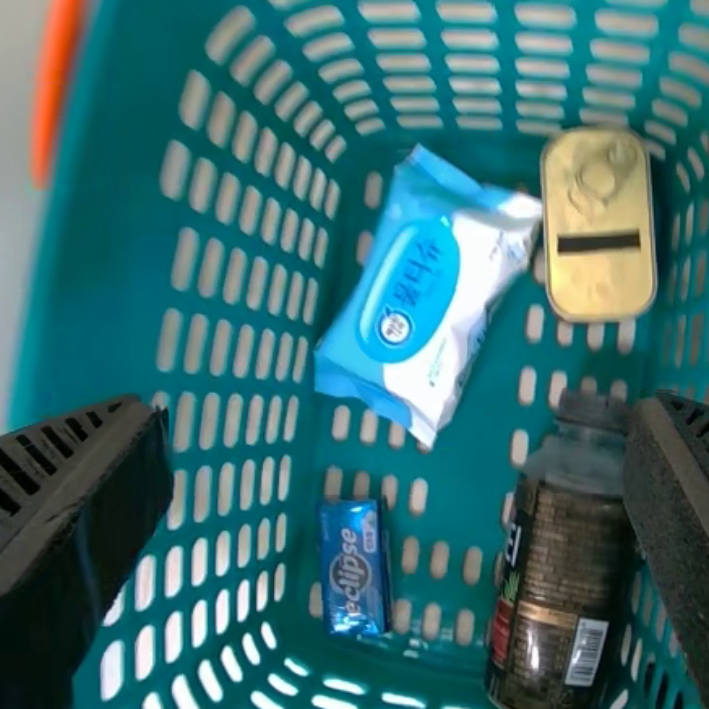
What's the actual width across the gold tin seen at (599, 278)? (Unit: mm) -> 56 mm.
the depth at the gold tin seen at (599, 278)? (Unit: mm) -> 326 mm.
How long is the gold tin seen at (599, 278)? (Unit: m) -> 0.103 m.
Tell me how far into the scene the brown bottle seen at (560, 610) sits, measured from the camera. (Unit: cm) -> 30.1 cm.
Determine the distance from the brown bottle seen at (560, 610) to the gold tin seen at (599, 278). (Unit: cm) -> 16.5 cm.
